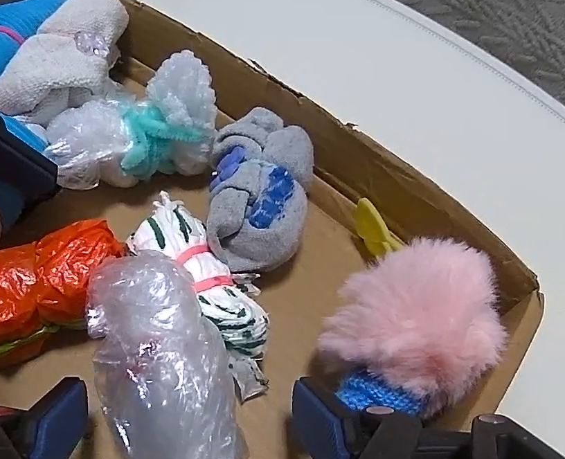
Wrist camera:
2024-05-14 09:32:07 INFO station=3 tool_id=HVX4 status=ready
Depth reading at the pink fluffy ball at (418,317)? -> 5.8 inches
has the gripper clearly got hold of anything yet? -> No, the dark fingers at the bottom are apart with a clear plastic bundle between them, and no firm grip is visible.
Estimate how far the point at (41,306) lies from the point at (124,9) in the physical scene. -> 6.2 inches
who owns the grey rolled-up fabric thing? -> Can't tell from a photo.
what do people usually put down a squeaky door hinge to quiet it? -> A bit of oil or lubricant
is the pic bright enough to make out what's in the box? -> Yes, it's well lit and the items are easy to make out, though fine detail is a bit soft.
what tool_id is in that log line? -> HVX4
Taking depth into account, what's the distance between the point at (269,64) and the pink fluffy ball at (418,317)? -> 7.5 inches
